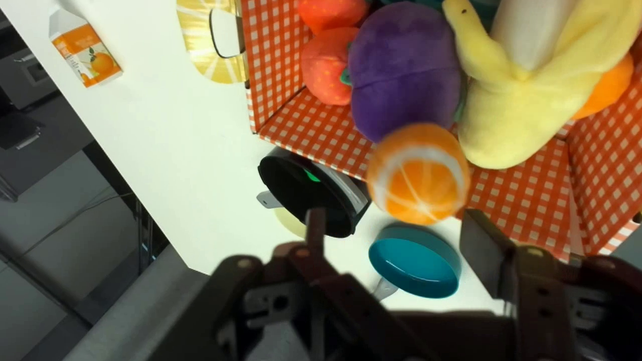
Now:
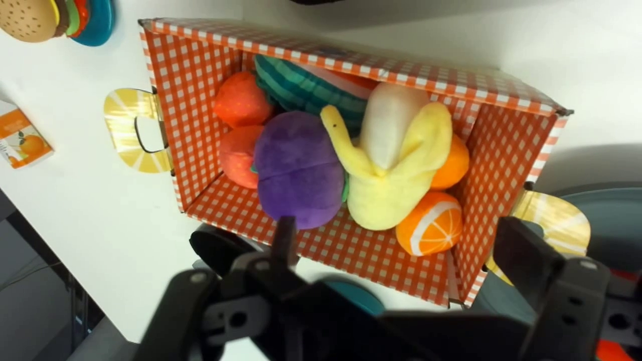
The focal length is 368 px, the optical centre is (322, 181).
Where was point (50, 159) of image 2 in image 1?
[120, 80]
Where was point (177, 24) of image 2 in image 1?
out of view
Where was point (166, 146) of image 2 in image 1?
[243, 51]
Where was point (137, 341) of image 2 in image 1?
[197, 269]
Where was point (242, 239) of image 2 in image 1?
[318, 168]
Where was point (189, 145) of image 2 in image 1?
[267, 53]
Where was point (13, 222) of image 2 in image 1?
[88, 153]
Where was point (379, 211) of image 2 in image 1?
[507, 136]
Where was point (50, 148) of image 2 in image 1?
[119, 68]
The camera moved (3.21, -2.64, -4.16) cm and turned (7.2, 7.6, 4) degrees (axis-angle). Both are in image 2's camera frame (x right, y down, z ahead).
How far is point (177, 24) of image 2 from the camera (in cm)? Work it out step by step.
In image 1: out of view, so can't triangulate
Depth by eye ≈ 24.3 cm
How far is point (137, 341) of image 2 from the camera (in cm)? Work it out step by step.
In image 1: (197, 269)
Lens distortion: small
Without the rotation = (197, 269) rotated by (-7.2, -7.6, -4) degrees = (142, 338)
Shift in x = 142 − 137 = 5 px, too small to triangulate
Depth by eye ≈ 90.3 cm
